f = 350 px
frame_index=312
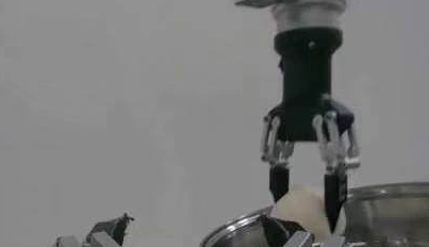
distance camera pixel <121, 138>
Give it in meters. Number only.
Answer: 0.679
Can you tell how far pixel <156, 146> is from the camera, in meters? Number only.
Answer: 0.689
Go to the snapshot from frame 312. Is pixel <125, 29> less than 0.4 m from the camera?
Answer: no
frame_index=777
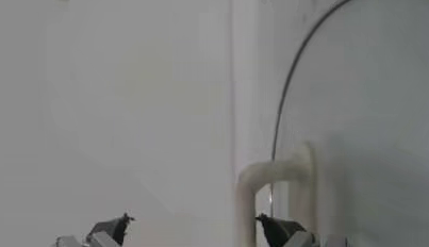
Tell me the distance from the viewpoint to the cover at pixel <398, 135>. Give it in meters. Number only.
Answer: 0.189
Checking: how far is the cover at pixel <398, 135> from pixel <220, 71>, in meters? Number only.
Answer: 0.409
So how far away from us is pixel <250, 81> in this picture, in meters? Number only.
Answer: 0.460
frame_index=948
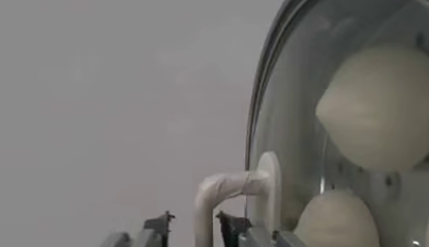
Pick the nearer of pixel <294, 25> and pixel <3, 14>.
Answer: pixel <294, 25>
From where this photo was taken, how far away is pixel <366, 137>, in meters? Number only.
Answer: 0.214
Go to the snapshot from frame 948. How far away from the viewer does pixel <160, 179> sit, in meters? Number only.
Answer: 0.527
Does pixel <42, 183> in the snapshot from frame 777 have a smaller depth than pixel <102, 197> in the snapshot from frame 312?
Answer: yes
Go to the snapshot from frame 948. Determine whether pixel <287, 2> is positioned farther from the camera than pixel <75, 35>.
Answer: no
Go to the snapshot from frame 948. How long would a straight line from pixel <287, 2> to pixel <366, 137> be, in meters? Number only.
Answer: 0.090
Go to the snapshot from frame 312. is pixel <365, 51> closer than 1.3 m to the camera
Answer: yes
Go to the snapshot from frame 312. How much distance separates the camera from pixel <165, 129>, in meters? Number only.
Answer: 0.694
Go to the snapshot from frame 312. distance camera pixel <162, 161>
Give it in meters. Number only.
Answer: 0.689
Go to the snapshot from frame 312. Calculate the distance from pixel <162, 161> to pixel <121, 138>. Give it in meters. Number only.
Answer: 0.094
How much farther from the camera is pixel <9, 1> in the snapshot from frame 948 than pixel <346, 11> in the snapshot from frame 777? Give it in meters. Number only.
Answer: 0.265
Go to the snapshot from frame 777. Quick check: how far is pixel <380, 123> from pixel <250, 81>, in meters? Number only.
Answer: 0.265
